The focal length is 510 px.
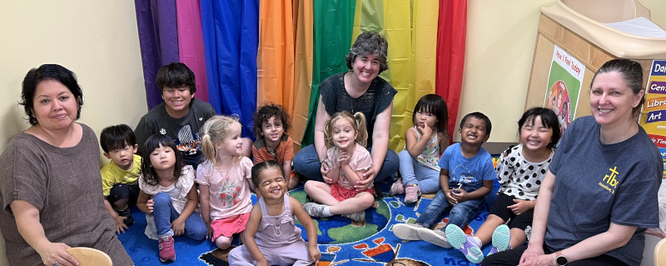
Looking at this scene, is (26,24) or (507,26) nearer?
(26,24)

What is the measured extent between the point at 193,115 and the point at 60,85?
39.4 inches

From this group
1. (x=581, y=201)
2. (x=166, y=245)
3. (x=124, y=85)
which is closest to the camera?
(x=581, y=201)

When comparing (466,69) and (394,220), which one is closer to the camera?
(394,220)

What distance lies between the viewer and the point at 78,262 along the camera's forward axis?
1.72 metres

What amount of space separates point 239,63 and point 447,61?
51.4 inches

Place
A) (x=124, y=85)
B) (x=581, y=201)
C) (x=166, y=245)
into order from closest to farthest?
(x=581, y=201) → (x=166, y=245) → (x=124, y=85)

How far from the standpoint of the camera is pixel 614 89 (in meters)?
1.70

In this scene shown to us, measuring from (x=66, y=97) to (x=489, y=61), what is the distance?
2452 millimetres

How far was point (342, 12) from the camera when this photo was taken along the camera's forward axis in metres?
3.05

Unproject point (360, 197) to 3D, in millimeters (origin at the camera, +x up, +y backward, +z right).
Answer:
(-332, -2645, 140)

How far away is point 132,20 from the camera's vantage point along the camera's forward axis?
310cm

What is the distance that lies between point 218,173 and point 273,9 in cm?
111

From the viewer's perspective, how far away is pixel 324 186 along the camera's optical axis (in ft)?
9.10

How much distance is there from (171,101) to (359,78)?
101 cm

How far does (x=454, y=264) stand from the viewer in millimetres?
2273

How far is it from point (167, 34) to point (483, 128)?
6.26 ft

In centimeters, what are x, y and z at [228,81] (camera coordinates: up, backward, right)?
(32, -321, -66)

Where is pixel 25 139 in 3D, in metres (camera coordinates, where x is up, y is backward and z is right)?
(-0.02, -1.81, -1.09)

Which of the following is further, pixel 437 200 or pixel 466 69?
pixel 466 69

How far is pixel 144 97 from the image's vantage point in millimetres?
3271

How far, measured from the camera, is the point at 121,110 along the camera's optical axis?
2979 mm

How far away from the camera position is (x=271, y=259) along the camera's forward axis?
2.24 m
